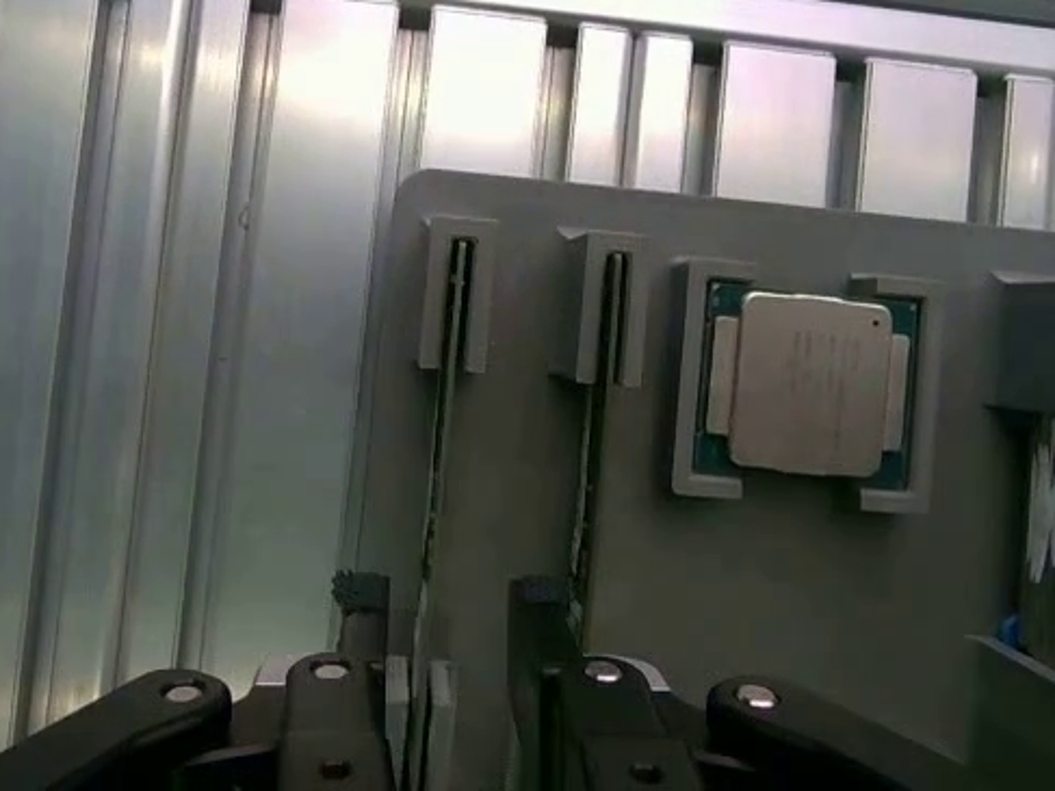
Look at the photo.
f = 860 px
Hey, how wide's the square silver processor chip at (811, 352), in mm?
38 millimeters
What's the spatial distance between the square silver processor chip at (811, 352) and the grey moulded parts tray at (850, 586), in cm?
6.4 centimeters
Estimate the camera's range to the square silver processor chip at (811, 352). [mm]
206 millimeters
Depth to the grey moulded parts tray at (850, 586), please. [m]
0.217 meters
